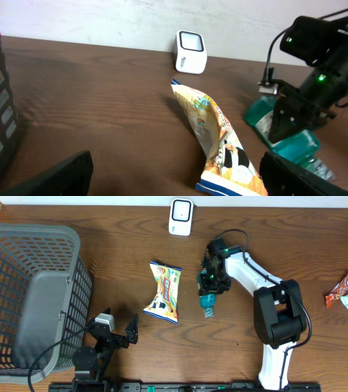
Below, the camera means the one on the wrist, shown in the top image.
[request] pointing line of jaws within 4 centimetres of the white barcode scanner at x=190, y=51
Reply YES or NO.
[reply] NO
[request] Under 20 centimetres from my fingertips to the bottle at x=296, y=146? Reply YES or NO.
[reply] NO
[request] Is the white barcode scanner at x=190, y=51 still farther away than 20 centimetres along the line the tool tip is pointing? Reply YES or NO.
[reply] YES
